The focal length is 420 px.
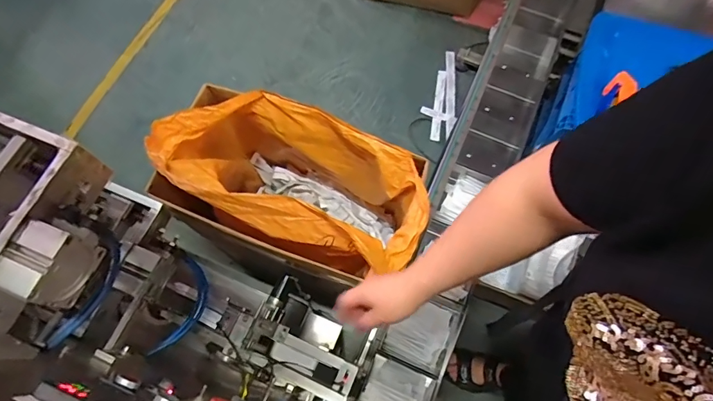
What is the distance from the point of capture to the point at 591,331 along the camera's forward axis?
287 millimetres

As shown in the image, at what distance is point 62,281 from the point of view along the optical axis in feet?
1.53

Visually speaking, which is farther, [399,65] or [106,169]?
[399,65]

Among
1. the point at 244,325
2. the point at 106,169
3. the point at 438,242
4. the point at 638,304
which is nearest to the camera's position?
the point at 638,304

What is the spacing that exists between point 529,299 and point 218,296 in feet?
2.66

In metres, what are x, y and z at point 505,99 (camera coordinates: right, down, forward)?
(0.421, -0.285, 1.201)

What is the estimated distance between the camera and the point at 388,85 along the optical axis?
5.244 ft

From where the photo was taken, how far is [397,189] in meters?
0.82

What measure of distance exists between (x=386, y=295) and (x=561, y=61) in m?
1.21

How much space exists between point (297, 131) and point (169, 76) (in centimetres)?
103.4

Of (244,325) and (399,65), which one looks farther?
(399,65)

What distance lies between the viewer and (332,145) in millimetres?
862

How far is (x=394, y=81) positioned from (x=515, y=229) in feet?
4.23

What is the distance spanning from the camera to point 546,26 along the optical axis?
1324 mm

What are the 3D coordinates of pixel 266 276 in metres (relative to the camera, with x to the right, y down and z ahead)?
(-0.272, 0.227, 1.276)

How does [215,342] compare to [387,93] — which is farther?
[387,93]

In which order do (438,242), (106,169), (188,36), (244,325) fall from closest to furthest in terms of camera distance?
(438,242), (106,169), (244,325), (188,36)

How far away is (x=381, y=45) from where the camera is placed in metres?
1.58

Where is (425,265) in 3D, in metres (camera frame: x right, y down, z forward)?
(0.078, 0.074, 0.480)

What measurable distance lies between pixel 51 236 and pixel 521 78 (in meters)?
1.13

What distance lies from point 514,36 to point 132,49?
1406 millimetres

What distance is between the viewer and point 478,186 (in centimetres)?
101.1

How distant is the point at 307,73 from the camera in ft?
5.14
